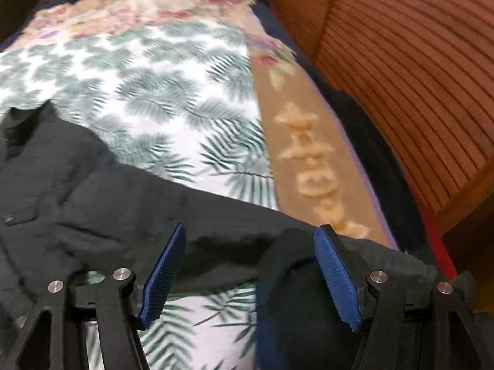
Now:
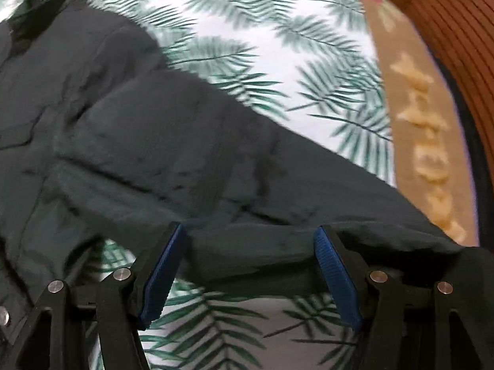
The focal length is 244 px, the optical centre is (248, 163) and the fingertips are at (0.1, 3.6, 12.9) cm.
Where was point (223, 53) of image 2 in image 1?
[150, 145]
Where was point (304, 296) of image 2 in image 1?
[215, 293]
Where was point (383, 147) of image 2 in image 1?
[265, 183]
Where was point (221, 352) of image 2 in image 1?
[166, 338]
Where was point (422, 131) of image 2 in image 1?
[303, 161]
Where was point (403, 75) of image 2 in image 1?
[286, 122]
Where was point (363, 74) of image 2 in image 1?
[248, 134]
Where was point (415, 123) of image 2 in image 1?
[295, 158]
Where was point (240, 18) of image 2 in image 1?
[162, 114]
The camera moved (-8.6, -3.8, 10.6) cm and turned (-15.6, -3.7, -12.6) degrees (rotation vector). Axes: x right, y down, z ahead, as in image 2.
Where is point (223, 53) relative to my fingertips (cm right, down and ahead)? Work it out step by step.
In image 1: (150, 145)
Lens distortion: too large to triangulate
Depth ≈ 25.0 cm
Right of the camera ≈ -2.8 cm
Down from the camera ≈ -12.2 cm
Offset = (right, down, depth) - fingertips = (-2.8, -12.2, 25.0) - (0.1, 3.6, 12.9) = (-2.9, -15.8, 12.1) cm
Between the fingers? no
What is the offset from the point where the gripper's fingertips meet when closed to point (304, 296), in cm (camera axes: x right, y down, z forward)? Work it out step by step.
In image 1: (215, 293)
Lens distortion: too large to triangulate
Depth ≈ 16.4 cm
Right of the camera ≈ 4.3 cm
Down from the camera ≈ 10.2 cm
Offset = (right, down, depth) - fingertips = (4.3, 10.2, 16.4) - (0.1, 3.6, 12.9) = (4.2, 6.6, 3.5) cm
Between the fingers? no
